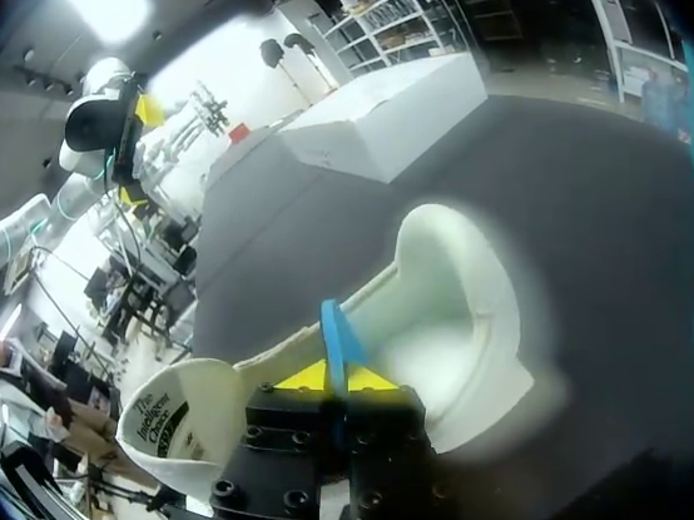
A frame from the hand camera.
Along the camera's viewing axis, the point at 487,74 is 231 cm out.
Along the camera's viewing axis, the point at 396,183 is 34 cm out.
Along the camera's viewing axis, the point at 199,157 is 340 cm out.
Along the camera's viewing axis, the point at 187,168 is 337 cm out.
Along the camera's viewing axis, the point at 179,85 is 291 cm out.
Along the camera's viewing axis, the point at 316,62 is 373 cm out.
